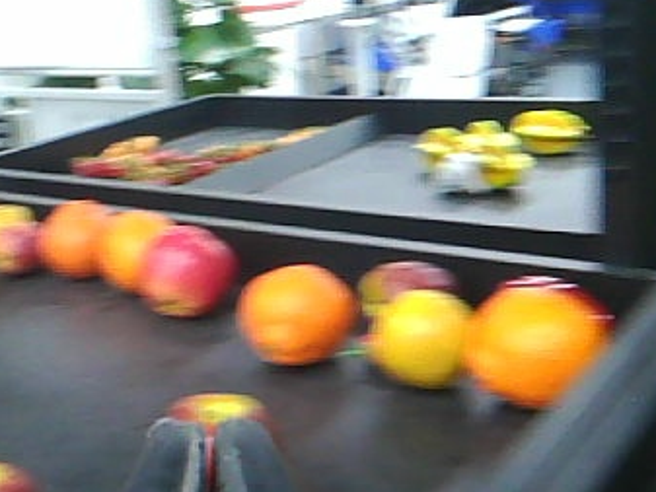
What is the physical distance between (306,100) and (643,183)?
3.871ft

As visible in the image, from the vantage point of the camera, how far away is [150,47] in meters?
2.018

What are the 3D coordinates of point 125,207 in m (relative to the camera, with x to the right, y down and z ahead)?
(-0.279, -0.054, 1.306)

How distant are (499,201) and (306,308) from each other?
0.603 m

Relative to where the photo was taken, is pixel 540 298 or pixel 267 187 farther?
pixel 267 187

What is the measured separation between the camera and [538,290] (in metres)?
0.794

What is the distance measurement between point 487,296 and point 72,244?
0.486 meters

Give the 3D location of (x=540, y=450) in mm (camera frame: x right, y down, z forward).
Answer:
(123, 121, 589)

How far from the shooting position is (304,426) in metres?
0.767

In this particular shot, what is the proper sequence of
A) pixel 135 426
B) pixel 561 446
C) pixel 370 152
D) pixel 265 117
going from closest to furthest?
pixel 561 446 < pixel 135 426 < pixel 370 152 < pixel 265 117

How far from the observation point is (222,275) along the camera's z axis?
99.9 cm

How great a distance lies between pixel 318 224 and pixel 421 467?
505 millimetres

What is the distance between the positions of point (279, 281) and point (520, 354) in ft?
0.729

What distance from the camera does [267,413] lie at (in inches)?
31.10

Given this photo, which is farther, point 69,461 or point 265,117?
point 265,117

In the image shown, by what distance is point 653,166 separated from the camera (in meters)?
0.885

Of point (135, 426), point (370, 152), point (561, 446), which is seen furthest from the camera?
point (370, 152)

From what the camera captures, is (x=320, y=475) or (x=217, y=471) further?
(x=320, y=475)

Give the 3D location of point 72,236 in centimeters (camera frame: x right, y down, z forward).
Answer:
(-30.3, -1.1, 112.1)

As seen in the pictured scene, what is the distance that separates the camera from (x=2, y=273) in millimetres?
1189

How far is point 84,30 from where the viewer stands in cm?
211.2

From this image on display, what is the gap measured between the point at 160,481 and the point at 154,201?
120.7 cm

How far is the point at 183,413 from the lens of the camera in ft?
2.044
